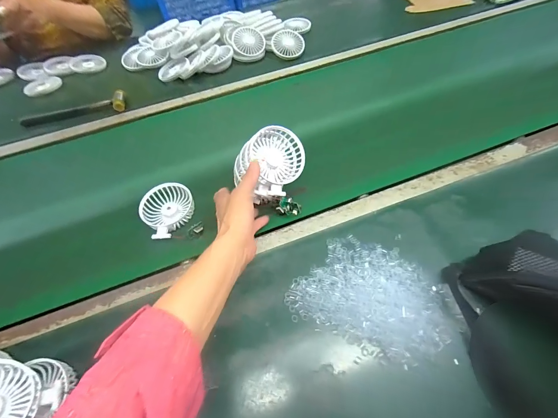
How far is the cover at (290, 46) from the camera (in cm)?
75.5
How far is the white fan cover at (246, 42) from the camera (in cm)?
75.2
